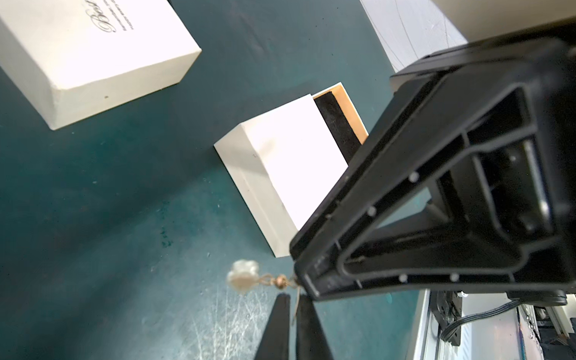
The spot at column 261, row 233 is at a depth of 0.19 m.
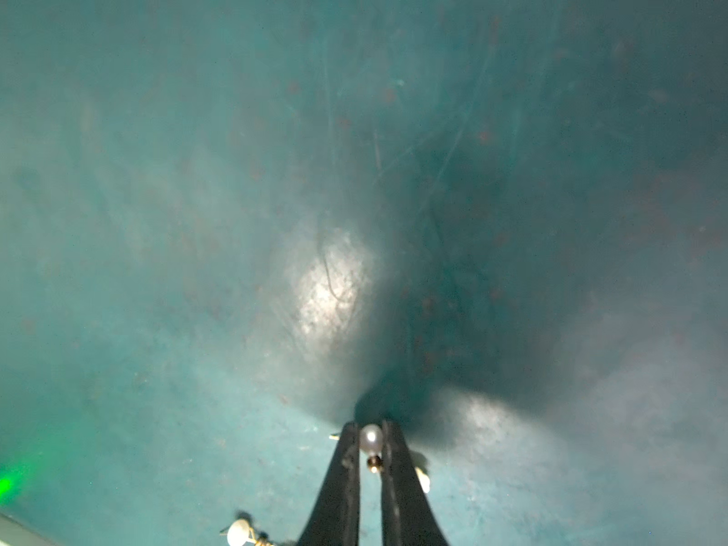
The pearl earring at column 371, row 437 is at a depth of 0.09 m.
